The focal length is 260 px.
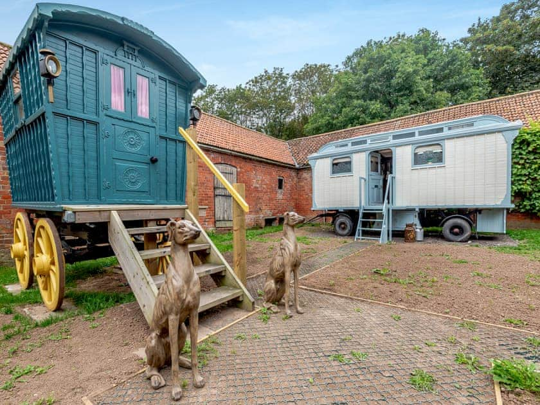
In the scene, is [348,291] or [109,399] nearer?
[109,399]

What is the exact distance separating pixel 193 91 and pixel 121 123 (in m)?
1.38

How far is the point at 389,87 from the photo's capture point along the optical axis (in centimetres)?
1596

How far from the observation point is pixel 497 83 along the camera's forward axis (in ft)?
60.5

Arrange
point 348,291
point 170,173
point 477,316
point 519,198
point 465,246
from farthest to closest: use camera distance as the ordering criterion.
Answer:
1. point 519,198
2. point 465,246
3. point 170,173
4. point 348,291
5. point 477,316

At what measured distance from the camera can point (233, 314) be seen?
9.54 feet

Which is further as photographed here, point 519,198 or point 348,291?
point 519,198

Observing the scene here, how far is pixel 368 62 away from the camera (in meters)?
16.7

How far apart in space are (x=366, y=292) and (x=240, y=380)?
7.60 feet

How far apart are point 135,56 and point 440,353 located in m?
5.03

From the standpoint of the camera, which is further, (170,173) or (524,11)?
(524,11)

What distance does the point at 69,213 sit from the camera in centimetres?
263

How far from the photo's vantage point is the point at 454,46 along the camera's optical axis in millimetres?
17469

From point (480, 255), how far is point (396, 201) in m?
2.88

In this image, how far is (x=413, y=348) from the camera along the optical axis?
86.4 inches

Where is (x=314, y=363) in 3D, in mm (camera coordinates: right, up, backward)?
(343, -1238, -1997)

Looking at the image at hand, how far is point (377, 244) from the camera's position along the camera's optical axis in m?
7.25

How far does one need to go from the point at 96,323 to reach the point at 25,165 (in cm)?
266

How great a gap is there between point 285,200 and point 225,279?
10.2 meters

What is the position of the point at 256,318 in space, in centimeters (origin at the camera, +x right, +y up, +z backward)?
(-14, -125, -280)

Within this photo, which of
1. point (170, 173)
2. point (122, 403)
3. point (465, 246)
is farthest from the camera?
point (465, 246)

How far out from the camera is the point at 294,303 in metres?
3.20

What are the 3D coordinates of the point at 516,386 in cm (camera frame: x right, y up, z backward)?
(158, -118, -166)
